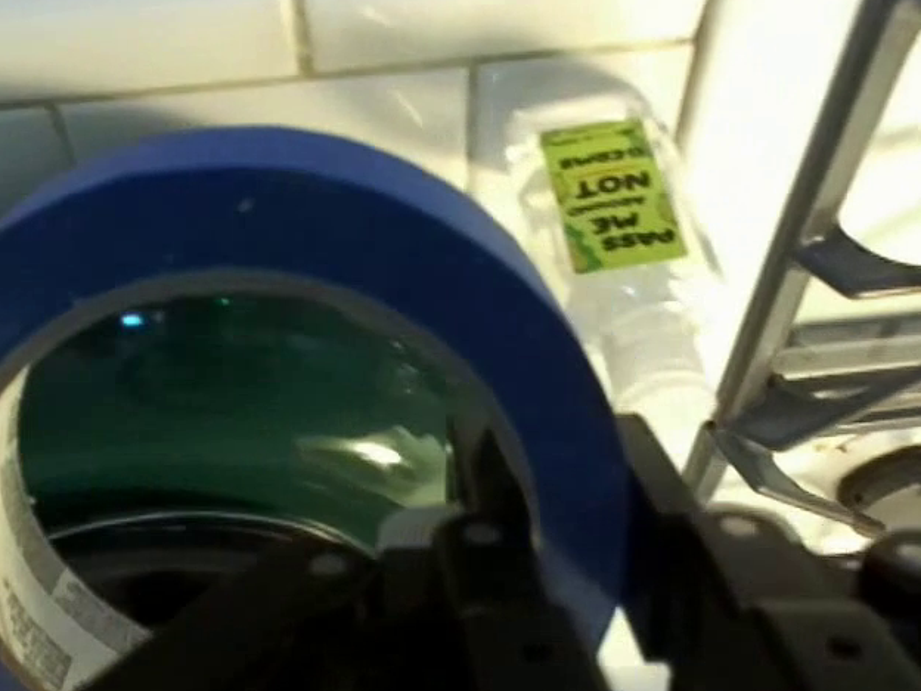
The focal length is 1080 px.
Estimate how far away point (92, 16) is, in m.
0.258
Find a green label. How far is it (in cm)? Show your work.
Position in the image: (604, 172)
Endpoints: (560, 208), (664, 181)
Size in pixels = √((664 - 560)² + (208 - 181)²) = 107 px
True size ≈ 2.8 cm
Distance from the camera = focal length × true size / size in pixels = 1080 × 2.8 / 107 = 28.3 cm
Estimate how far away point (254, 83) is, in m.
0.278
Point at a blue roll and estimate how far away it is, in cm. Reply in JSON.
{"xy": [216, 208], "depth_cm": 12.3}
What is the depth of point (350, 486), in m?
0.297
